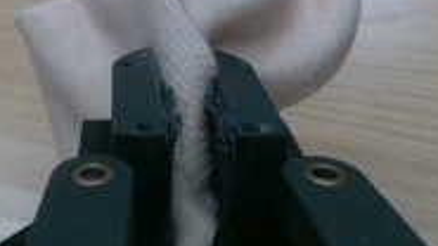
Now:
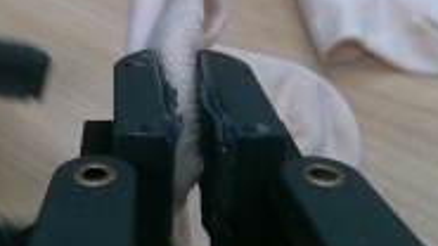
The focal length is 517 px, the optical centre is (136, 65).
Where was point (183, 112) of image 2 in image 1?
moved
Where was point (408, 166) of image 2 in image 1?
out of view
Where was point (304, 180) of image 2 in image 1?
on the gripper
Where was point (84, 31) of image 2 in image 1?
out of view
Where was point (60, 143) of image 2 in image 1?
out of view
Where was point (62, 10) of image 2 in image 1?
out of view
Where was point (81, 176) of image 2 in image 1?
on the gripper
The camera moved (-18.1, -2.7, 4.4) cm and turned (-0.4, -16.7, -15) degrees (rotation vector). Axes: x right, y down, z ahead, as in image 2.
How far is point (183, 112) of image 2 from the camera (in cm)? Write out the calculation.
In image 1: it moved, so can't triangulate
Depth ≈ 9.2 cm
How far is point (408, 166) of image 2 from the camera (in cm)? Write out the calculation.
In image 1: out of view, so can't triangulate
Depth ≈ 19.8 cm
